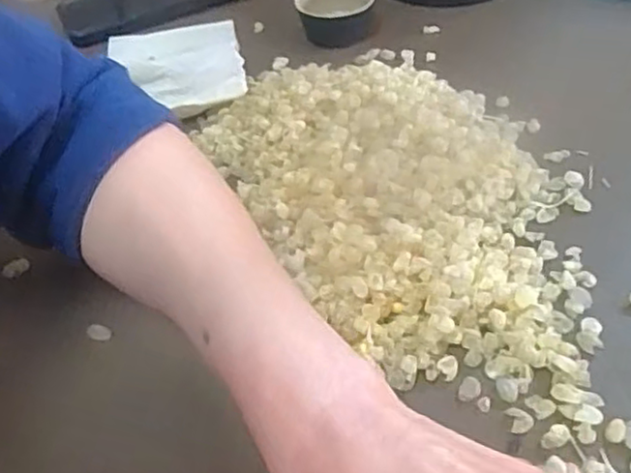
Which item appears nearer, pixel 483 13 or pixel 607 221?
pixel 607 221

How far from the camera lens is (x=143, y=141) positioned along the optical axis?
11.40 inches

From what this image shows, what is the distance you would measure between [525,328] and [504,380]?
0.088 ft

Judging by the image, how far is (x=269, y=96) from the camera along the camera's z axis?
1.438ft

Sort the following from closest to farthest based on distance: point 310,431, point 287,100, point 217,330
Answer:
point 310,431
point 217,330
point 287,100

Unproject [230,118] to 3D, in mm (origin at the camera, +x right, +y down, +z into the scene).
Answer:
(-54, -76, 433)

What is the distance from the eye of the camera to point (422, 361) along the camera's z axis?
0.974ft

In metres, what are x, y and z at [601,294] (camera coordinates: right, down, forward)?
(0.136, 0.028, 0.326)

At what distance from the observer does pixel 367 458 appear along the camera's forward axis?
0.637ft

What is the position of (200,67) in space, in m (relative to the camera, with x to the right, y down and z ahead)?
(-0.078, -0.115, 0.458)

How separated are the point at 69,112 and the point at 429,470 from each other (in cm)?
20.4

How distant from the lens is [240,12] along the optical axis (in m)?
0.562

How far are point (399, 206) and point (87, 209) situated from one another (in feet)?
0.518

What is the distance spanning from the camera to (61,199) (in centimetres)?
28.6

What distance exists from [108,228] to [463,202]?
185mm

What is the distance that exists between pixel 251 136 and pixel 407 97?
3.93 inches

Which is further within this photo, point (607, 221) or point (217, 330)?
point (607, 221)

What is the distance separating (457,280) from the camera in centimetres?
31.2

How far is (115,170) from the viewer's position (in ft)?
0.915

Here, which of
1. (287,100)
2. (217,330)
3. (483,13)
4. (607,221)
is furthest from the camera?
(483,13)

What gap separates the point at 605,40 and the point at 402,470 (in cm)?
44.6

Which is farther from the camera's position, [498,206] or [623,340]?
[498,206]

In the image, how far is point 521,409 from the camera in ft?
0.936
